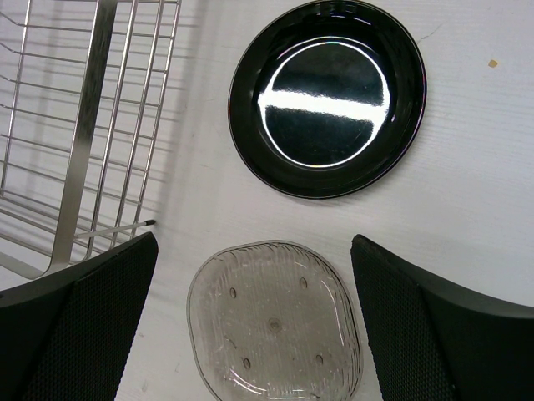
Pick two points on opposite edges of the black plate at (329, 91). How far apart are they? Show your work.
Physical span ≈ 14.8 cm
Opposite edges: (229, 98), (425, 98)
Span in pixels = 425 - 229 = 196 px
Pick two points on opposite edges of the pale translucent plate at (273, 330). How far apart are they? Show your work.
Physical span ≈ 14.3 cm
Opposite edges: (188, 321), (354, 321)
Span in pixels = 354 - 188 = 166 px
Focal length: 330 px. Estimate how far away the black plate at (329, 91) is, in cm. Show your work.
Depth = focal length * physical span / span in pixels = 330 * 14.8 / 196 = 24.9 cm
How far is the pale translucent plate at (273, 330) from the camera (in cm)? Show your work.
Depth = focal length * physical span / span in pixels = 330 * 14.3 / 166 = 28.4 cm
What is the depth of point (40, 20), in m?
0.38
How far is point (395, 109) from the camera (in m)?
0.23
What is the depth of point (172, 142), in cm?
31.6
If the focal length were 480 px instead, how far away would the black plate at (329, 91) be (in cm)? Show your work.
Depth = focal length * physical span / span in pixels = 480 * 14.8 / 196 = 36.2 cm
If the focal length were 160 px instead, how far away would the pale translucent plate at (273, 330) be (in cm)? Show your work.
Depth = focal length * physical span / span in pixels = 160 * 14.3 / 166 = 13.8 cm
